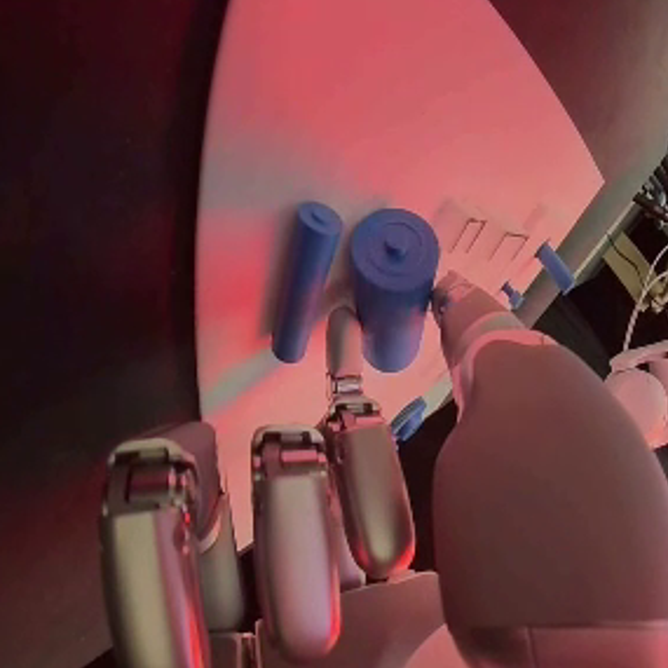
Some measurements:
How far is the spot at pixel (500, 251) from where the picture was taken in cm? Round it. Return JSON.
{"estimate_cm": 16}
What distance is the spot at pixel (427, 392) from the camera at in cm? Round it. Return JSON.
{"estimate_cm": 38}
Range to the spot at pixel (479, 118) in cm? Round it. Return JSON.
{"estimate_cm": 11}
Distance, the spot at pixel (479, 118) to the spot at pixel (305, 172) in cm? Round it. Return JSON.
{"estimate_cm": 8}
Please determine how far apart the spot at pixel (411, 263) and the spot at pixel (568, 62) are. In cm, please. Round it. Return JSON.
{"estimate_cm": 13}
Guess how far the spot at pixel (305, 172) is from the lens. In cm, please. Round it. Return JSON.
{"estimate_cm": 9}
